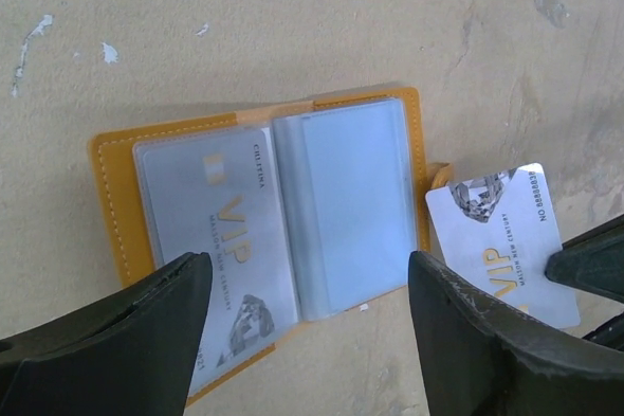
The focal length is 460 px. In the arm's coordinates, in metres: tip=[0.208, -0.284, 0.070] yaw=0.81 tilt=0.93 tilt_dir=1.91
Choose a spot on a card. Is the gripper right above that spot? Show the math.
Card: pixel (207, 175)
Where the gripper would land: (256, 243)
Offset right in the picture: about -0.021 m
Offset up in the picture: about 0.028 m
Picture right, in the arm's axes = (cos(yaw), sin(yaw)) = (cos(0.81), sin(0.81)) = (0.689, 0.724)
Picture up, in the arm's axes = (-sin(yaw), cos(yaw)) = (-0.724, 0.689)
Move = offset right * picture right + offset up * picture up = -0.021 * (0.689, 0.724) + 0.028 * (-0.724, 0.689) = (-0.035, 0.004) m
New position = tip + move = (0.208, -0.284) + (-0.035, 0.004) = (0.173, -0.280) m
Length of the move = sqrt((-0.035)^2 + 0.004^2) = 0.035 m
Lined up (within 0.02 m)? 0.035 >= 0.02, so no
